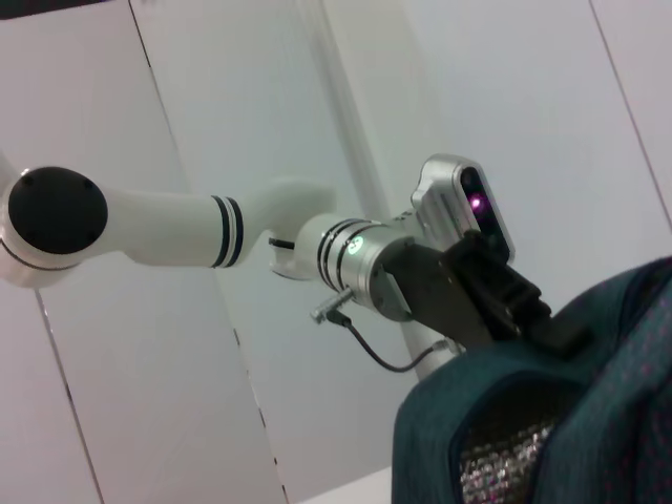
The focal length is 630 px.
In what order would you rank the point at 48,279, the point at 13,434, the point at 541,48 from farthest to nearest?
the point at 13,434
the point at 541,48
the point at 48,279

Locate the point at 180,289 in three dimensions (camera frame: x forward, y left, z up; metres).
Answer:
(1.259, 0.322, -0.069)

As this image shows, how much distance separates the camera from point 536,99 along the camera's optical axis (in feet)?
2.508

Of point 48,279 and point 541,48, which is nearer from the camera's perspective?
point 48,279

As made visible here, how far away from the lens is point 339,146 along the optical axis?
1.294 metres

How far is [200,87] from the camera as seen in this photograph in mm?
1296

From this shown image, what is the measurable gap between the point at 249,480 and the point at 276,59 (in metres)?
0.837

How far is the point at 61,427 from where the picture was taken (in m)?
1.227

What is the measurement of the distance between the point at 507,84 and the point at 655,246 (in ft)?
0.875

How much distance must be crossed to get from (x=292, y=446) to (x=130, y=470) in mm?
308

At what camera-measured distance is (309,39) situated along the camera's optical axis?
51.69 inches

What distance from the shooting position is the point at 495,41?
80.0 cm

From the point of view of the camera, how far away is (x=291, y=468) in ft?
4.024

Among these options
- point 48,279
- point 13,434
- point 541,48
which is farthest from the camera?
point 13,434

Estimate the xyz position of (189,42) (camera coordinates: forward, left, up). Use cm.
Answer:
(130.5, 31.3, 43.2)

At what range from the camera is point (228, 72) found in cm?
130.0

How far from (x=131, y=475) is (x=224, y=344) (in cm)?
29.5

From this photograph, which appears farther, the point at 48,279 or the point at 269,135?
the point at 269,135

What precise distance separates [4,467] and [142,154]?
0.653 m

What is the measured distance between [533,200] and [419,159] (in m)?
0.280

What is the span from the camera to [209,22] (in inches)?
51.55

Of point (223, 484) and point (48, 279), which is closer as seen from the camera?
point (48, 279)

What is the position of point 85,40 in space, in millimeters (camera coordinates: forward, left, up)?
(1299, 521, 433)
